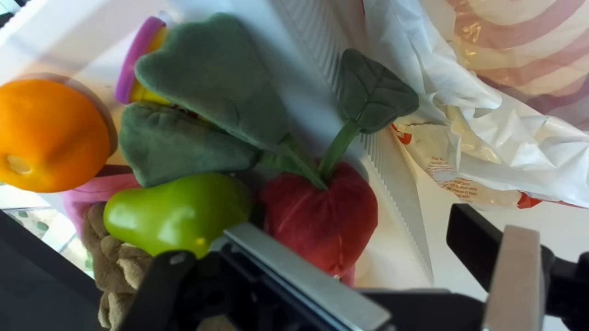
camera-nearest of the spot at (519, 32) and the spot at (160, 117)	the spot at (160, 117)
nearest pick (the spot at (192, 177), the spot at (437, 168))	the spot at (192, 177)
farther item, the spot at (182, 273) vs the spot at (333, 212)	the spot at (333, 212)
Euclidean the spot at (113, 30)–the spot at (182, 273)	17.4 centimeters
the spot at (113, 30) z distance from camera	20.2 centimeters
